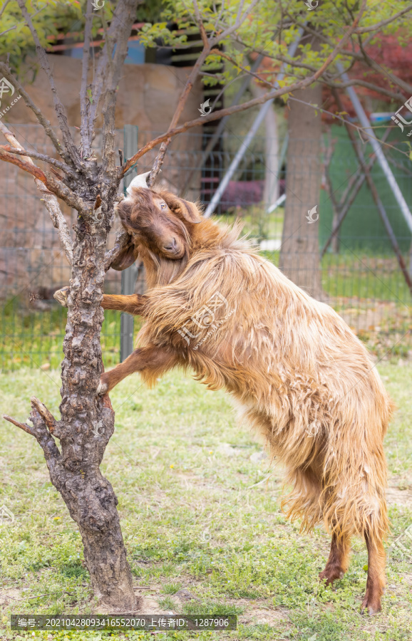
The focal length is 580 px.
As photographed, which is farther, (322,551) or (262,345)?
(322,551)

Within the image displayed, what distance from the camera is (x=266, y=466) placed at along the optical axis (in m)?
4.66

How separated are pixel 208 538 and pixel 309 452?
3.24 ft

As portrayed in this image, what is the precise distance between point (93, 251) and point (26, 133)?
5.39 metres

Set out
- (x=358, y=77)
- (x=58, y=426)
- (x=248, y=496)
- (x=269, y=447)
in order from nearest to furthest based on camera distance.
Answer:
(x=58, y=426) → (x=269, y=447) → (x=248, y=496) → (x=358, y=77)

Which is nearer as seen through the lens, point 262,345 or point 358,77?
point 262,345

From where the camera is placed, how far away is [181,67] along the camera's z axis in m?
10.2

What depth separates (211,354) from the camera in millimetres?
2996

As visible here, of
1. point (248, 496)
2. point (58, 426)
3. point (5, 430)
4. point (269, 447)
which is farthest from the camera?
point (5, 430)

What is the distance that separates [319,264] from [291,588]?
5936 millimetres

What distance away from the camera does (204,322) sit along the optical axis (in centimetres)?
299

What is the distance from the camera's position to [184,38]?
234 inches

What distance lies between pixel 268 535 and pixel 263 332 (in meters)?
1.47

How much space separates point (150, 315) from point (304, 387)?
0.87 m

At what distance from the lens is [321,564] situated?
3361 millimetres

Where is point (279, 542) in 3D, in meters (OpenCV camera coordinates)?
(0.45, 1.36, 3.56)

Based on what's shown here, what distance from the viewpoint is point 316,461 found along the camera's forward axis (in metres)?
3.16

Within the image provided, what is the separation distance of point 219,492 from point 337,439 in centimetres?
155

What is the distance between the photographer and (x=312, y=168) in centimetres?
801

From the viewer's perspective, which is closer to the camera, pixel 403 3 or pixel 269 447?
pixel 269 447

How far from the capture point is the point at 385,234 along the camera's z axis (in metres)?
14.1

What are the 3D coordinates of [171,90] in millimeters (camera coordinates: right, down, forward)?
(-581, -3862, 9750)

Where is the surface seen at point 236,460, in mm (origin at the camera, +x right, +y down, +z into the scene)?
(251, 1162, 4816)
